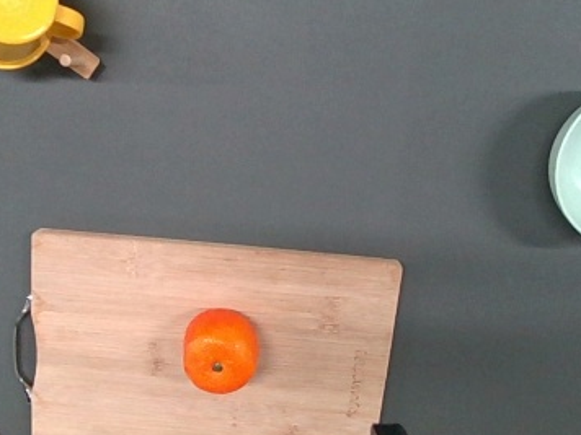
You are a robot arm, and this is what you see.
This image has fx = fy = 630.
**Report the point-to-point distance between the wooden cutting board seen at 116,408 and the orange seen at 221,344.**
Approximately 150 mm.

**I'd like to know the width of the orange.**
63 mm

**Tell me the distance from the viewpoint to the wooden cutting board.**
604 mm, roughly.

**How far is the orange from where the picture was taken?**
The orange sits about 523 mm away.

